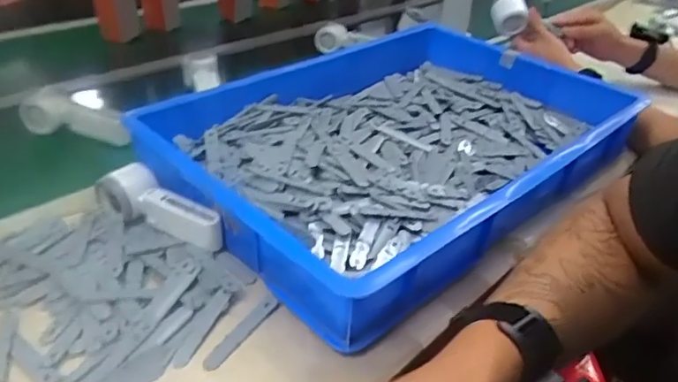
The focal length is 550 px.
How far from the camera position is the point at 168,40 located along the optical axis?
1269 millimetres

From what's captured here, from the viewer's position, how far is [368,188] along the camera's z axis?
61.6cm

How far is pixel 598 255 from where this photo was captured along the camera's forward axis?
0.383 metres

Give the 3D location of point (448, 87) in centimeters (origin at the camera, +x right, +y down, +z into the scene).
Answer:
(18.3, -17.2, 91.4)

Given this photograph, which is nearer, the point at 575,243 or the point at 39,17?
the point at 575,243

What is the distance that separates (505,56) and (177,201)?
1.975 feet

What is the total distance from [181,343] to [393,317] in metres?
0.191

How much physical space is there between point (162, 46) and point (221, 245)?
33.12 inches

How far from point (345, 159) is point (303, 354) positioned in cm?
26.4

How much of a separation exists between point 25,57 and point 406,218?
983mm

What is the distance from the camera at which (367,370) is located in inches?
18.54

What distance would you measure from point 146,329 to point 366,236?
9.05 inches

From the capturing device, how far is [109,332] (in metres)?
0.482

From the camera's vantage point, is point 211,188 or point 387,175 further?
point 387,175

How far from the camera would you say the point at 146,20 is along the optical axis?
4.483 feet

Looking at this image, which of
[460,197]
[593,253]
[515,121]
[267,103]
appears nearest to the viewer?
[593,253]

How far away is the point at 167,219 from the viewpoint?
0.584m

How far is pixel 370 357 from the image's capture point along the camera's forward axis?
484mm

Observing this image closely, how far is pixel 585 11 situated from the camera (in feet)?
5.285

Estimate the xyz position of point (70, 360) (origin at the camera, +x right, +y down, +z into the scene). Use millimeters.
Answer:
(-227, 143, 463)

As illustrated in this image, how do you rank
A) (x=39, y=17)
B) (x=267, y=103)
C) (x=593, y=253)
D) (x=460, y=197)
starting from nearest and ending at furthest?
1. (x=593, y=253)
2. (x=460, y=197)
3. (x=267, y=103)
4. (x=39, y=17)

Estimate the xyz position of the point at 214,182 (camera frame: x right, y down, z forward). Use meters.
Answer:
(-0.127, -0.009, 0.560)

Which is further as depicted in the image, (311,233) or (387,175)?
(387,175)
